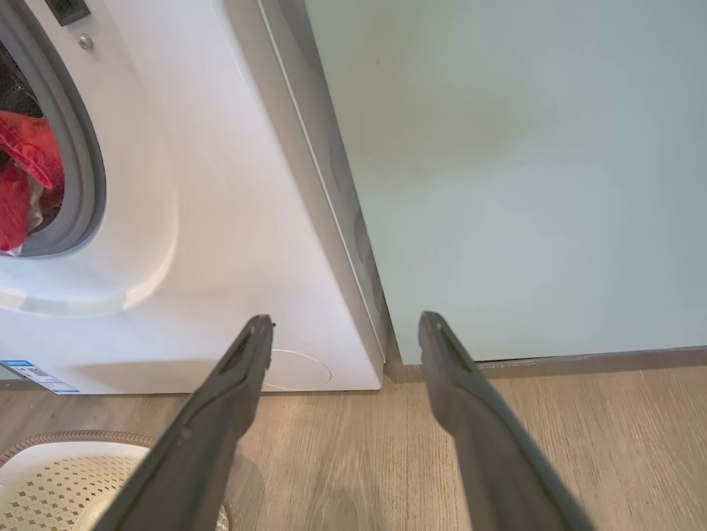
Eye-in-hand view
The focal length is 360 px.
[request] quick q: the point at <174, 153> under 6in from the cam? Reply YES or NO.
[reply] NO
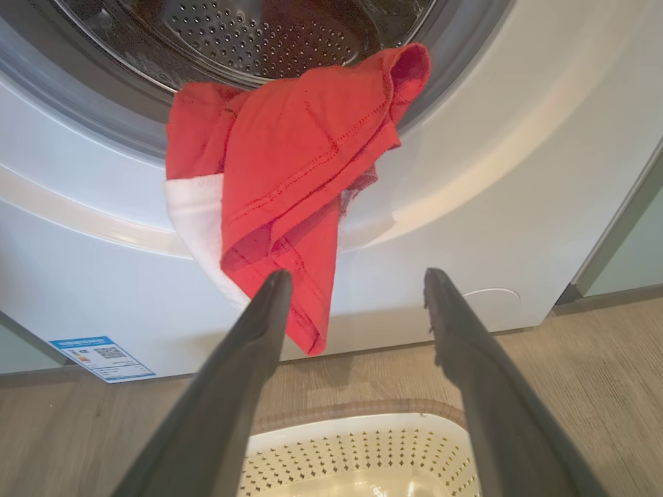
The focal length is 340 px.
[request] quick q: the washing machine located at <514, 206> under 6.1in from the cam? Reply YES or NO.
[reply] NO
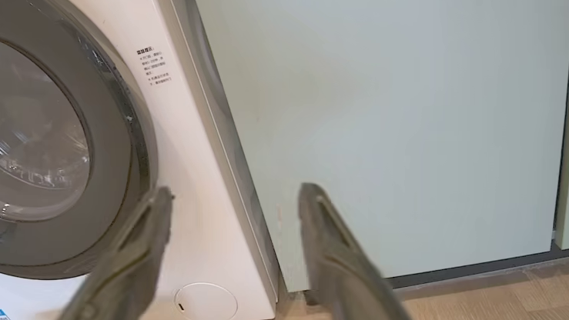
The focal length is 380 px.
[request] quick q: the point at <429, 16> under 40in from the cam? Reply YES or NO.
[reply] YES
